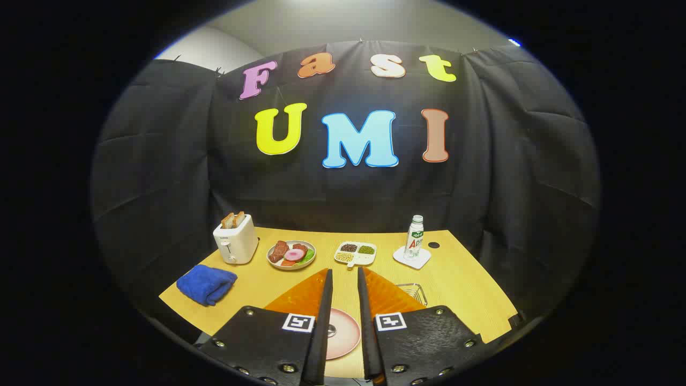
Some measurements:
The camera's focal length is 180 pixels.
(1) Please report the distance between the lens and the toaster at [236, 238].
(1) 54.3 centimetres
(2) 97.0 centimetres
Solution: 1
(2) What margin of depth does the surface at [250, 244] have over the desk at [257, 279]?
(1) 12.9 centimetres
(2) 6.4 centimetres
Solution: 1
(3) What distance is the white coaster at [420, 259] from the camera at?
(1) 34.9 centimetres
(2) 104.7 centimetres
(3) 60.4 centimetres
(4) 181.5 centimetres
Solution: 3
